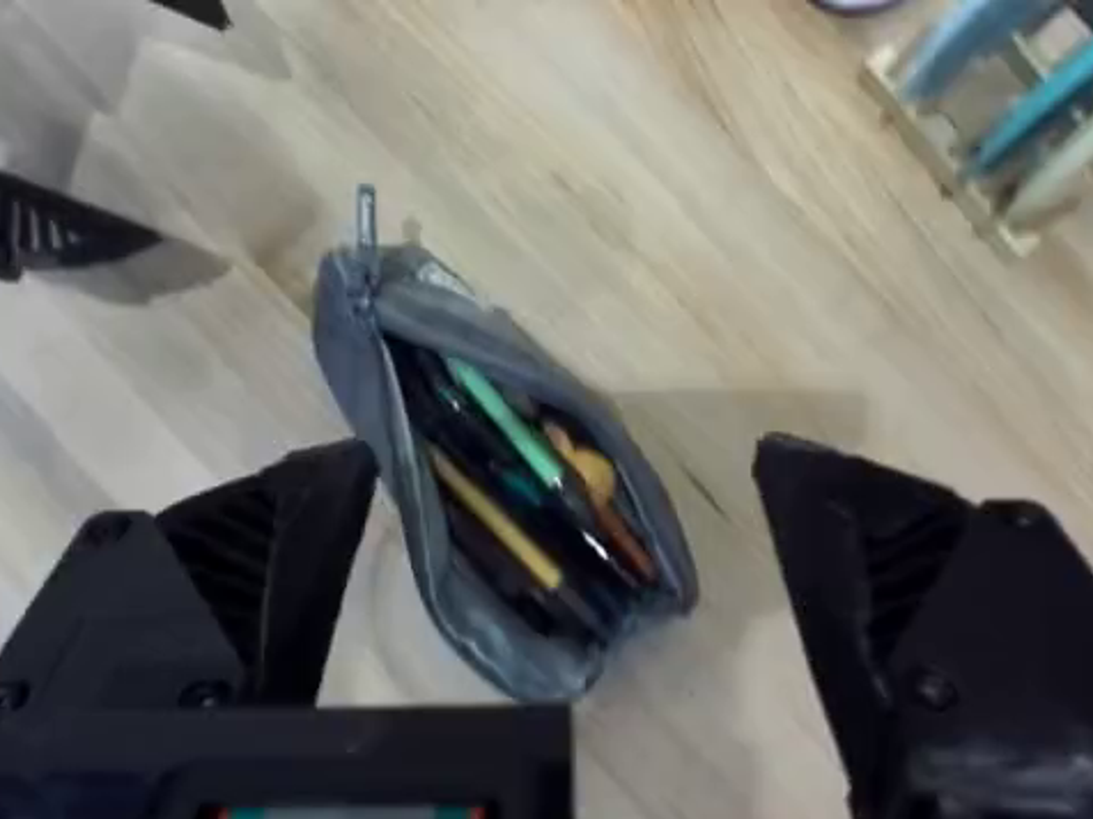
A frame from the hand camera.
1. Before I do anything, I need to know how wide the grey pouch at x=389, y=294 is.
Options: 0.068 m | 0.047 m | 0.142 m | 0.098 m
0.098 m
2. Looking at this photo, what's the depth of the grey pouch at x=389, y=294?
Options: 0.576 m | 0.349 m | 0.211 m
0.349 m
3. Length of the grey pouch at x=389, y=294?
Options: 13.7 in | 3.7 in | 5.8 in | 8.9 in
8.9 in
